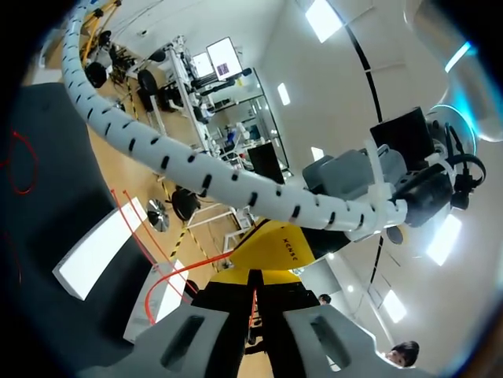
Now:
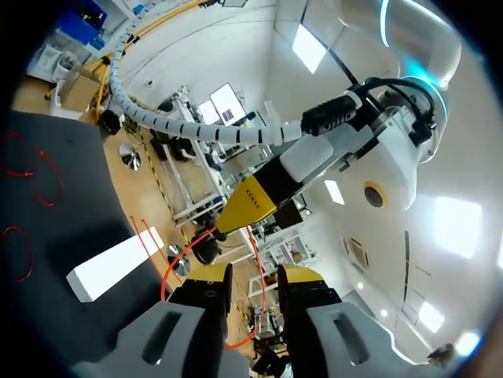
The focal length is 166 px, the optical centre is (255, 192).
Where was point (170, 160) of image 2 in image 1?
[157, 110]
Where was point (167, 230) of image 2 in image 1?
[148, 184]
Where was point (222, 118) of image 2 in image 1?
[216, 71]
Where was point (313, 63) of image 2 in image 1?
[325, 34]
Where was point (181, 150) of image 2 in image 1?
[169, 101]
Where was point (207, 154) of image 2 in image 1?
[195, 107]
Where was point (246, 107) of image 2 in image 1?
[243, 62]
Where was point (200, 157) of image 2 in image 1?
[187, 109]
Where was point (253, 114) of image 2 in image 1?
[249, 71]
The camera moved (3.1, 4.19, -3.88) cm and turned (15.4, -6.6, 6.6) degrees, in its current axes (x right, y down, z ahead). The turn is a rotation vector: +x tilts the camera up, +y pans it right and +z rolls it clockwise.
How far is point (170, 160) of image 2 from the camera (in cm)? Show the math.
In image 1: (157, 110)
Lens distortion: too large to triangulate
Depth by eye ~ 219.9 cm
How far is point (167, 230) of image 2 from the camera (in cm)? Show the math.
In image 1: (148, 184)
Lens distortion: too large to triangulate
Depth by eye ~ 170.7 cm
